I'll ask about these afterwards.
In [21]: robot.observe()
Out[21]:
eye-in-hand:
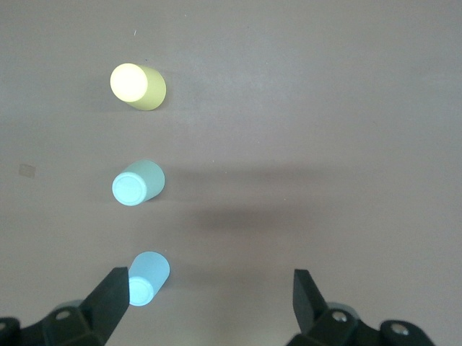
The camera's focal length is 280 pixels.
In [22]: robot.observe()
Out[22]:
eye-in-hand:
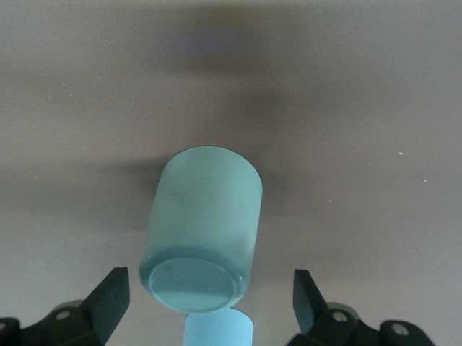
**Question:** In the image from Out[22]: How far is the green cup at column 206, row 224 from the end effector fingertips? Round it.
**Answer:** 0.04 metres

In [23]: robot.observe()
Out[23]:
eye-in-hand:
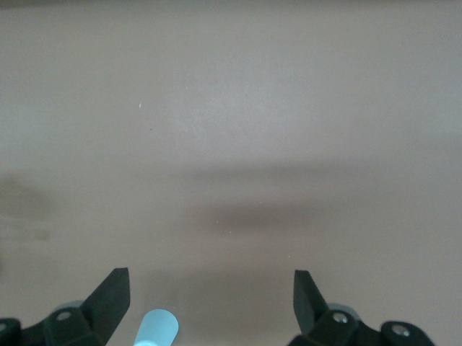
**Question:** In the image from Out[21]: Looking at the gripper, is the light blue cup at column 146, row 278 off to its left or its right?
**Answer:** left

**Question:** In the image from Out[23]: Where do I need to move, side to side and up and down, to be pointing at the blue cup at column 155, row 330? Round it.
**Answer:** 0.13 metres to the left, 0.27 metres down

